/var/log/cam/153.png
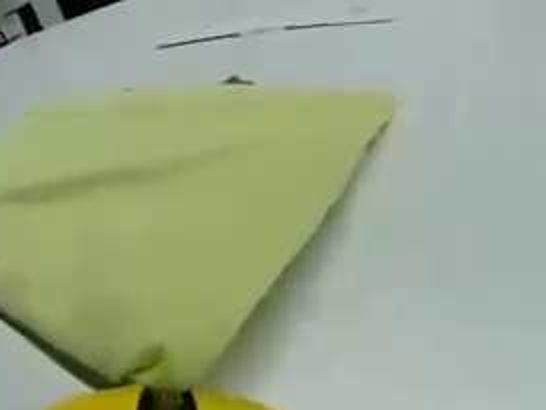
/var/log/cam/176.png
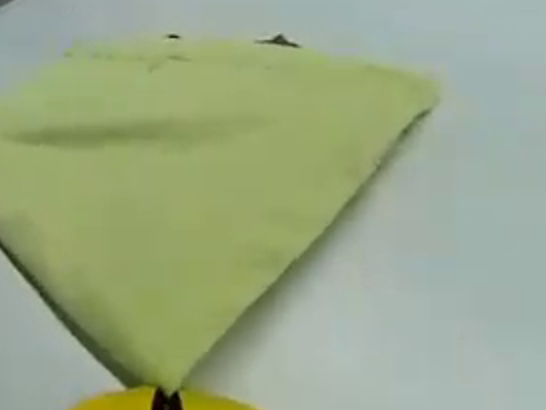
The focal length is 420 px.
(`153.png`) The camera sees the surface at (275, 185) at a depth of 0.178 m.
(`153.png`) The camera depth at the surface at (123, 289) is 0.147 m.
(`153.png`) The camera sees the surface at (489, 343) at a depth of 0.112 m.
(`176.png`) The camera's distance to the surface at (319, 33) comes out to 0.301 m.
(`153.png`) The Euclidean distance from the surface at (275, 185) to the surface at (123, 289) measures 0.075 m.
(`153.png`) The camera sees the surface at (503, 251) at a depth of 0.137 m.
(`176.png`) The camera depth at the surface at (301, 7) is 0.356 m.
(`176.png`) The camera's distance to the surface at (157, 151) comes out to 0.203 m.
